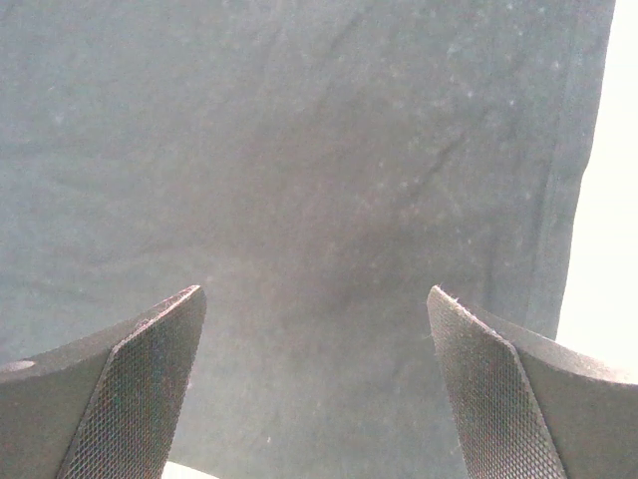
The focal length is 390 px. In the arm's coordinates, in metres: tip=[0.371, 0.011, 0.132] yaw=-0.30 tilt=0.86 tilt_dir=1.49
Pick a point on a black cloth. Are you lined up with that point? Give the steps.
Black cloth: at (320, 162)
Going straight down, the gripper lands at: (362, 266)
Offset right in the image ≈ -0.028 m
Offset up in the image ≈ 0.071 m
Image right, in the arm's axes = (cos(yaw), sin(yaw)) = (cos(-0.30), sin(-0.30)) = (0.955, -0.296)
Image up, in the arm's axes = (-sin(yaw), cos(yaw)) = (0.296, 0.955)
Move = offset right × image right + offset up × image up = -0.028 × (0.955, -0.296) + 0.071 × (0.296, 0.955) = (-0.006, 0.076) m
New position = tip + move = (0.371, 0.011) + (-0.006, 0.076) = (0.365, 0.087) m
Length of the move = √((-0.006)² + 0.076²) = 0.076 m
Lined up (within 0.02 m)? 0.076 ≥ 0.02, so no
